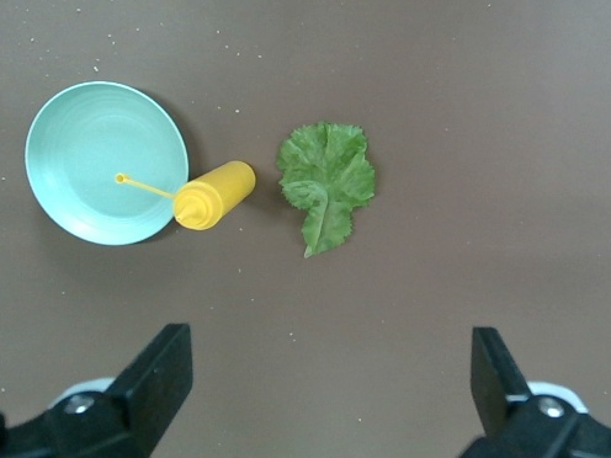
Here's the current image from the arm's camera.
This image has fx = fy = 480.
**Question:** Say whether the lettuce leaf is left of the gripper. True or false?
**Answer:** true

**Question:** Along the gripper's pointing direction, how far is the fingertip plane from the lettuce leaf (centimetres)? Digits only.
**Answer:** 41.6

